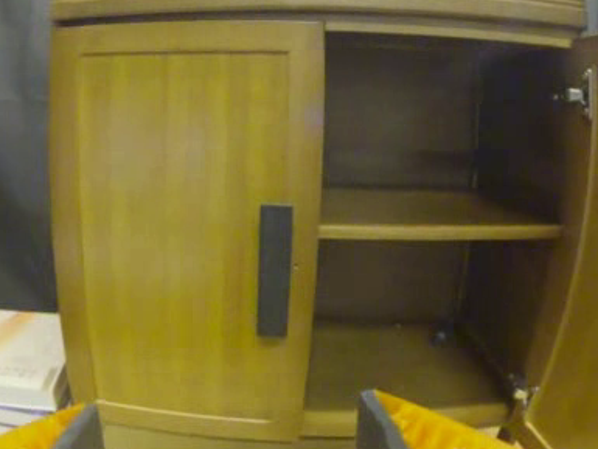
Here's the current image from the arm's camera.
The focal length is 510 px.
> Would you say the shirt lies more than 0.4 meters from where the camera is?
no shirt visible
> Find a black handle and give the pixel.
(274,271)
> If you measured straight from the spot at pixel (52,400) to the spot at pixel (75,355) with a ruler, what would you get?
0.046 meters
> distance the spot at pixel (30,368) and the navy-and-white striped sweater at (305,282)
navy-and-white striped sweater not found
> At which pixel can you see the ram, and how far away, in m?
no ram in this image
